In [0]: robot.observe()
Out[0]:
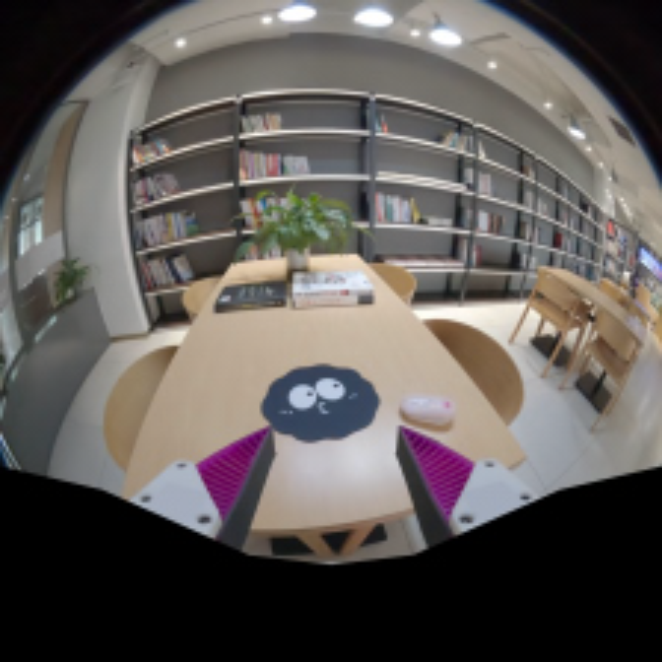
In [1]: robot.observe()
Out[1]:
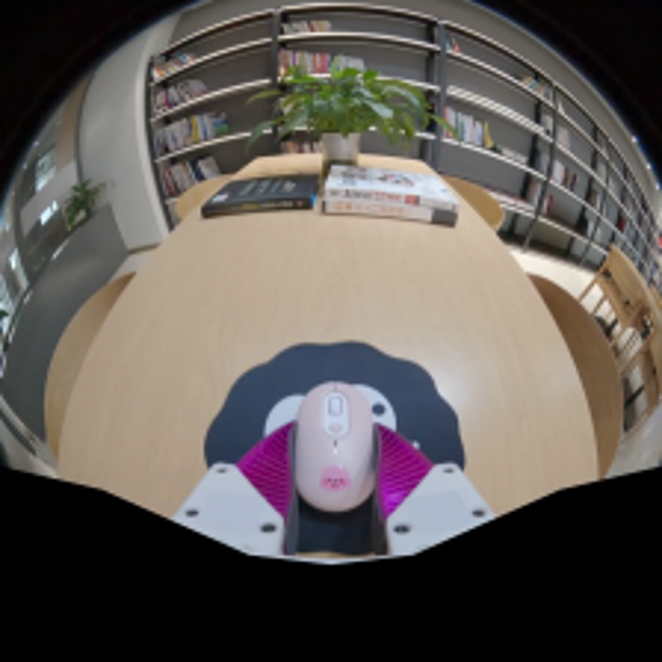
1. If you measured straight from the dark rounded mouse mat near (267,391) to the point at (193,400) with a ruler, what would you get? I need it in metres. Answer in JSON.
{"value_m": 0.08}
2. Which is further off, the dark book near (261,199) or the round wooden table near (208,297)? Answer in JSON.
{"value": "dark book"}
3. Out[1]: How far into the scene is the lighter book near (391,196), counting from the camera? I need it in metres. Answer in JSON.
{"value_m": 0.43}
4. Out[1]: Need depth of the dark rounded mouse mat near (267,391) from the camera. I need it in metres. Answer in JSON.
{"value_m": 0.23}
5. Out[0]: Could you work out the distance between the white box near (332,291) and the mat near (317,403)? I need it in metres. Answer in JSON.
{"value_m": 0.44}
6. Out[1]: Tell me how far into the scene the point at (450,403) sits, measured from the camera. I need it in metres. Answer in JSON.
{"value_m": 0.22}
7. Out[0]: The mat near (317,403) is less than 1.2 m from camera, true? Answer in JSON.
{"value": true}
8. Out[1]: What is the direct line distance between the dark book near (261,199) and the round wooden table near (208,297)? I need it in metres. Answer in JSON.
{"value_m": 0.27}
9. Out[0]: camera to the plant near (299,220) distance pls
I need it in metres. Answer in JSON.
{"value_m": 0.90}
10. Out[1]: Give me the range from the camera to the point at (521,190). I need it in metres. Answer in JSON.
{"value_m": 1.70}
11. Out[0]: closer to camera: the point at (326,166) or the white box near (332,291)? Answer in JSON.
{"value": "white box near (332,291)"}
